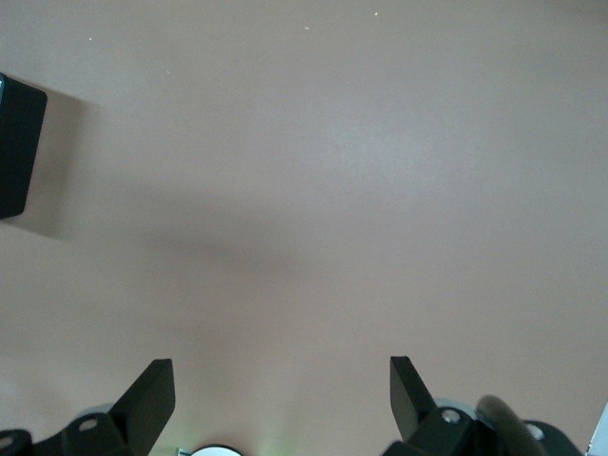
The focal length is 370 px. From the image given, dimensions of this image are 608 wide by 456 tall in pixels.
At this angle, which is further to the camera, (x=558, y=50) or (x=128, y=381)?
(x=128, y=381)

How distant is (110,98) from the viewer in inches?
24.56

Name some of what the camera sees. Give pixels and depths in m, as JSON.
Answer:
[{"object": "box", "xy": [19, 146], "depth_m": 0.587}]

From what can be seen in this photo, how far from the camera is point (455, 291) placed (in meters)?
0.66

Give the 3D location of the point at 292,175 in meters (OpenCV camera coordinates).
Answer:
(-0.025, -0.093, 0.635)

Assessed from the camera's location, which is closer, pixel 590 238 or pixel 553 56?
pixel 553 56

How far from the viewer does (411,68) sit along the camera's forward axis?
1.969ft

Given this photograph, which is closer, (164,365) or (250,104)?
(164,365)

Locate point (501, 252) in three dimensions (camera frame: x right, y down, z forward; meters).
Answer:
(0.343, 0.040, 0.644)

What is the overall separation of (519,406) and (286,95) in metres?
0.71

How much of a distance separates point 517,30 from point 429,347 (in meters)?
0.56

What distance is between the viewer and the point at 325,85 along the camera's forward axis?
1.998 feet

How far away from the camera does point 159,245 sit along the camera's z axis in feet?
2.18

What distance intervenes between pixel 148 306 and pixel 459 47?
704 millimetres

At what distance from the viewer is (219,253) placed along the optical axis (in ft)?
2.17

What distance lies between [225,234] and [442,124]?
0.42 meters

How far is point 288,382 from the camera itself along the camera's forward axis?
0.70 m

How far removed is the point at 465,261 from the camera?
64.9cm
